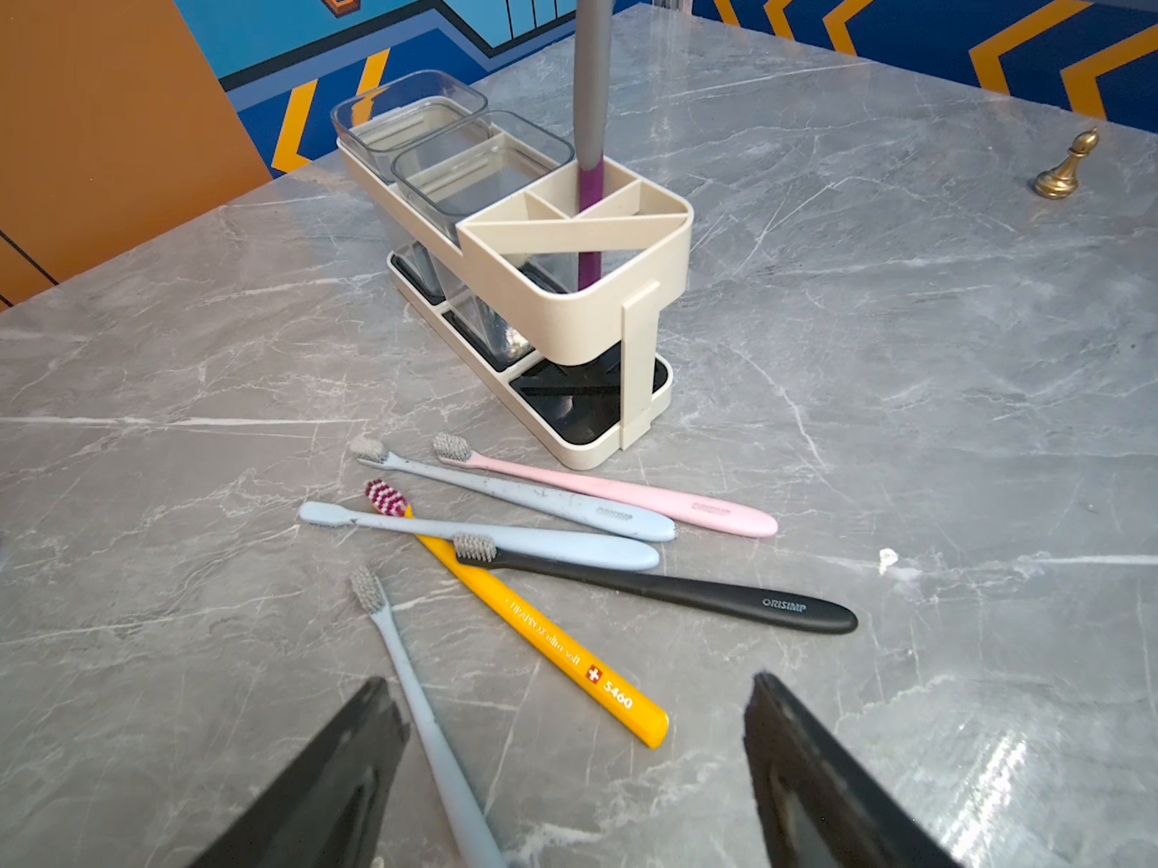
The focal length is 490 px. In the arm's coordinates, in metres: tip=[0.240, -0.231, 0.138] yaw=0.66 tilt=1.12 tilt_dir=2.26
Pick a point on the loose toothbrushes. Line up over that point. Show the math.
Loose toothbrushes: pixel (533, 541)
Spot straight below the gripper: (594, 763)
Error right in the image: about -0.027 m
Error up in the image: about 0.086 m
Image right, in the arm's axes = (cos(yaw), sin(yaw)) = (cos(0.66), sin(0.66)) = (0.790, 0.613)
Image up, in the arm's axes = (-sin(yaw), cos(yaw)) = (-0.613, 0.790)
Move = error right * image right + error up * image up = -0.027 * (0.790, 0.613) + 0.086 * (-0.613, 0.790) = (-0.074, 0.051) m
New position = tip + move = (0.240, -0.231) + (-0.074, 0.051) = (0.166, -0.180) m
Distance to move = sqrt((-0.074)^2 + 0.051^2) = 0.090 m
Lined up before the move (within 0.02 m)? 0.090 >= 0.02, so no
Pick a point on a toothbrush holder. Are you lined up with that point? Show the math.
Toothbrush holder: pixel (572, 308)
Spot straight below the gripper: (594, 763)
Error right in the image: about -0.001 m
Error up in the image: about 0.127 m
Image right, in the arm's axes = (cos(yaw), sin(yaw)) = (cos(0.66), sin(0.66)) = (0.790, 0.613)
Image up, in the arm's axes = (-sin(yaw), cos(yaw)) = (-0.613, 0.790)
Move = error right * image right + error up * image up = -0.001 * (0.790, 0.613) + 0.127 * (-0.613, 0.790) = (-0.079, 0.100) m
New position = tip + move = (0.240, -0.231) + (-0.079, 0.100) = (0.161, -0.131) m
Distance to move = sqrt((-0.079)^2 + 0.100^2) = 0.127 m
Lined up (within 0.02 m)? 0.127 >= 0.02, so no
